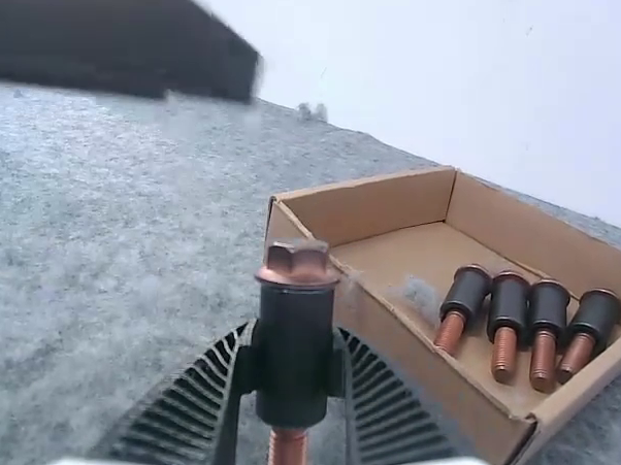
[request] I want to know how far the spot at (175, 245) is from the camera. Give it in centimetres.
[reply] It's about 25.8 cm away.
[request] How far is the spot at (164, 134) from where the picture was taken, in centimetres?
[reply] Depth: 41.0 cm.
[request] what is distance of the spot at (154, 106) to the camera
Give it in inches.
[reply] The camera is 18.8 in from the spot at (154, 106).
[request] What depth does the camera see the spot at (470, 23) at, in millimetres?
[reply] Its depth is about 392 mm.
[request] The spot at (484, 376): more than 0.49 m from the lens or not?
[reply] No
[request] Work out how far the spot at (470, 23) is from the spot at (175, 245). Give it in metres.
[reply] Around 0.308 m, point to point.
